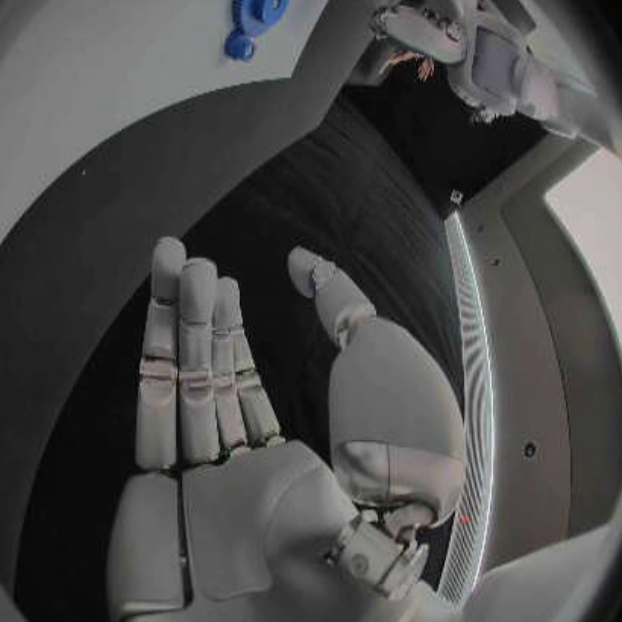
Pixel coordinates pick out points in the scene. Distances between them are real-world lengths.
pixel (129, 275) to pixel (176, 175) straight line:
4.5 inches.
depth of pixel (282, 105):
11.8 inches.
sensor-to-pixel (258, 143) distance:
13.1 inches.
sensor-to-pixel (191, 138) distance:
6.3 inches.
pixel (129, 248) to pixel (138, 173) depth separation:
1.6 inches.
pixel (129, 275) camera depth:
7.4 inches.
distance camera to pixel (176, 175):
6.9 inches.
